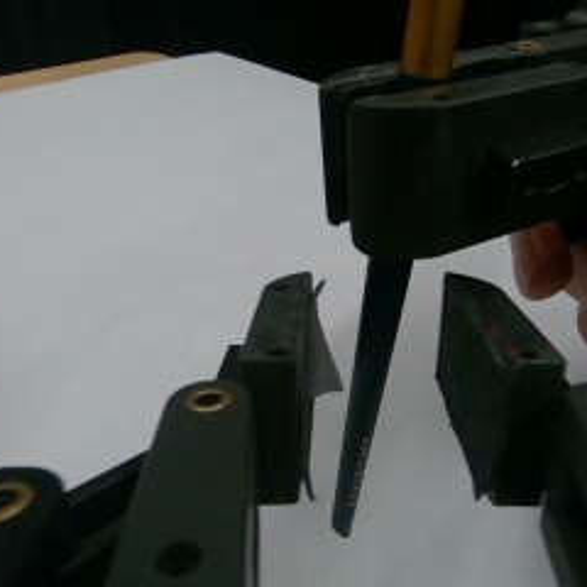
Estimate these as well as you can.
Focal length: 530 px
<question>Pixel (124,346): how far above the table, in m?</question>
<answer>It's 0.00 m up.</answer>
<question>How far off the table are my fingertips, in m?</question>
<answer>The drop is 0.08 m.</answer>
